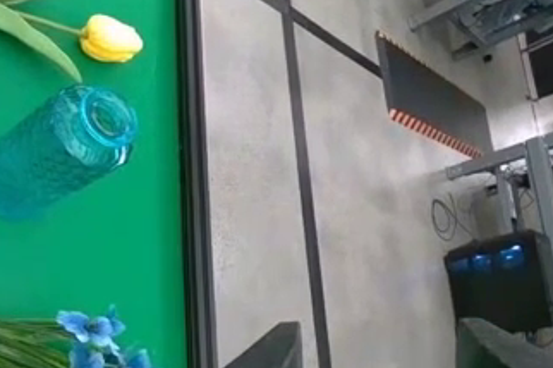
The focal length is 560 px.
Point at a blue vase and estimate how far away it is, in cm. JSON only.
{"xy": [64, 148], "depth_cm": 31.6}
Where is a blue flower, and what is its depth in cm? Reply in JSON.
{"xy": [86, 361], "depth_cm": 37.1}
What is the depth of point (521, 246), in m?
2.689
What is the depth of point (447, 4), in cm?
319.1
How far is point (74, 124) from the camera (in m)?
0.313
